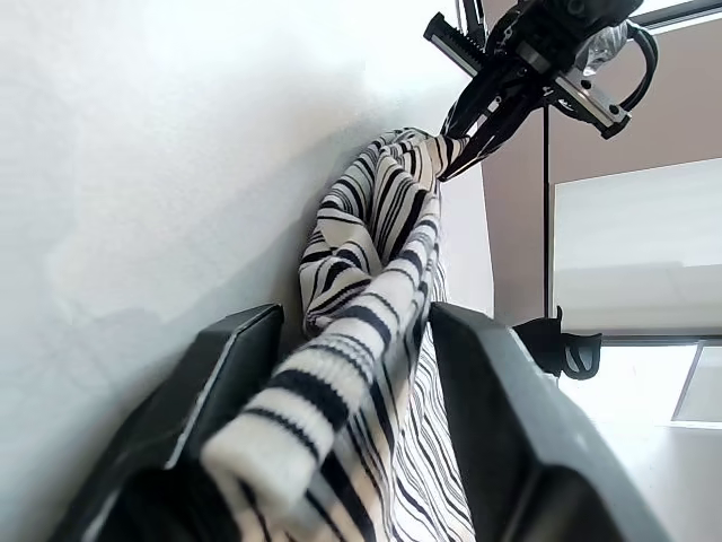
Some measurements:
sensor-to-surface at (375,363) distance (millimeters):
67
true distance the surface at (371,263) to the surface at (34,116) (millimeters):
91
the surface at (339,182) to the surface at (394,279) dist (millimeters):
74
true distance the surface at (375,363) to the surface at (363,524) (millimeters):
35
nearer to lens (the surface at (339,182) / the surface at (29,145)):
surface at (29,145)
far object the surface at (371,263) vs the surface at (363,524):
surface at (371,263)
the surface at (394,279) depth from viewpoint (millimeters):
83
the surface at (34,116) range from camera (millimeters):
69
